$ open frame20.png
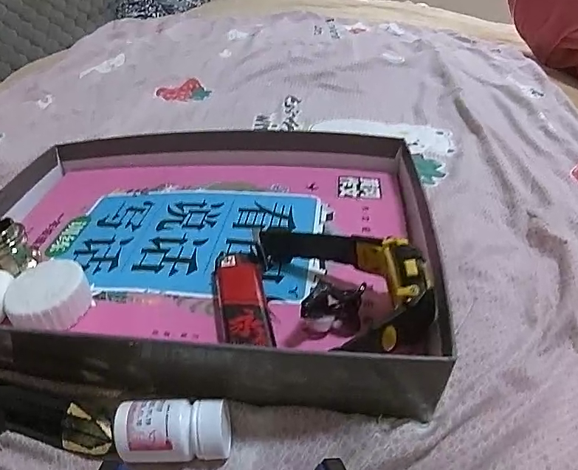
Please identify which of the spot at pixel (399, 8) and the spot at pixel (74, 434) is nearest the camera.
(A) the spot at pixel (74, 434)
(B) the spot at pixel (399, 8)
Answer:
(A) the spot at pixel (74, 434)
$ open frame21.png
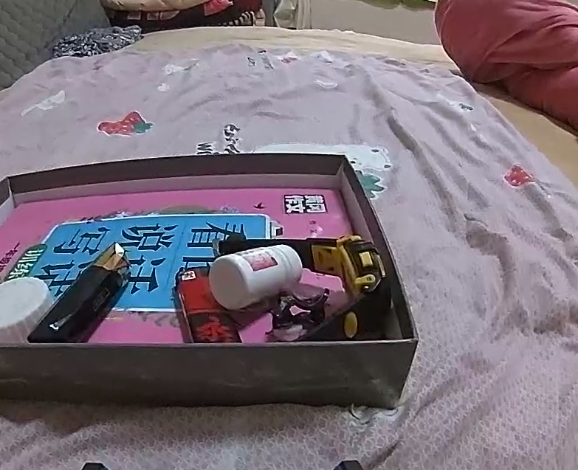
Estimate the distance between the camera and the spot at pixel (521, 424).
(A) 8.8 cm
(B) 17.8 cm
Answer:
(B) 17.8 cm
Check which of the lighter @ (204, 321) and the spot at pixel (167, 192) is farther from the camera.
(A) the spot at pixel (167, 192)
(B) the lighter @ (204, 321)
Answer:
(A) the spot at pixel (167, 192)
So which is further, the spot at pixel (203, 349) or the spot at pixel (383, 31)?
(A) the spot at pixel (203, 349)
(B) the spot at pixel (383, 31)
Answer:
(B) the spot at pixel (383, 31)
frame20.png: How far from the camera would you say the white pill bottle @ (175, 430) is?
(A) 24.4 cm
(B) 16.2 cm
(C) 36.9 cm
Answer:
(B) 16.2 cm
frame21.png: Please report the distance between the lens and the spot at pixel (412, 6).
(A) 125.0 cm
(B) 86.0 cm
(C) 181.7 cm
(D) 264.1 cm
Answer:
(D) 264.1 cm
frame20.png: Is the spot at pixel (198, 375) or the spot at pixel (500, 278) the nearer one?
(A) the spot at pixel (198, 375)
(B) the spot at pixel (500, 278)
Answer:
(A) the spot at pixel (198, 375)
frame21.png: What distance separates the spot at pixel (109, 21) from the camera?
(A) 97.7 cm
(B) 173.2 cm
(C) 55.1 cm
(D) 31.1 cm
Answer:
(B) 173.2 cm
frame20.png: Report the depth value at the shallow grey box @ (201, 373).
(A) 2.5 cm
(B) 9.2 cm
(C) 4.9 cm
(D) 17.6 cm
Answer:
(D) 17.6 cm
